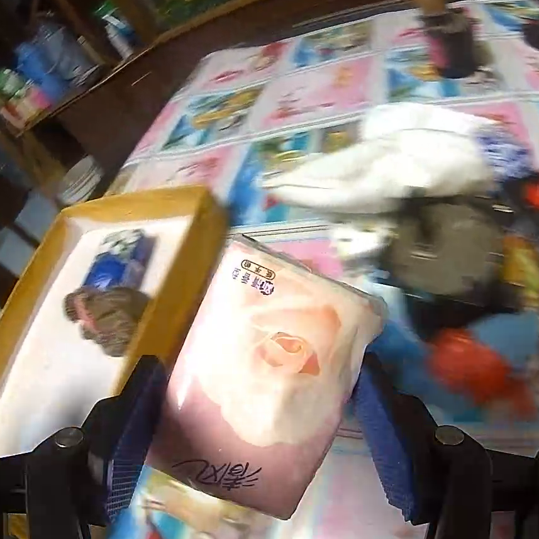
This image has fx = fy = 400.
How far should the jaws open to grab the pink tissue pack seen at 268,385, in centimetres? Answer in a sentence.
The pink tissue pack seen at 268,385 is approximately 4.7 centimetres in width.
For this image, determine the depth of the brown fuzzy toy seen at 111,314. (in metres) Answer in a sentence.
Measured from the camera, the brown fuzzy toy seen at 111,314 is 0.292 metres away.
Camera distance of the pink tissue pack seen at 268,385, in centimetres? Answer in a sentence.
The pink tissue pack seen at 268,385 has a depth from the camera of 9.9 centimetres.
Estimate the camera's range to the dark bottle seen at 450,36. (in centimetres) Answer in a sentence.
Seen from the camera, the dark bottle seen at 450,36 lies at a depth of 32.1 centimetres.
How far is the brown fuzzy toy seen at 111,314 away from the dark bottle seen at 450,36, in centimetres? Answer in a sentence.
A string stretched from the brown fuzzy toy seen at 111,314 to the dark bottle seen at 450,36 would measure 41.4 centimetres.
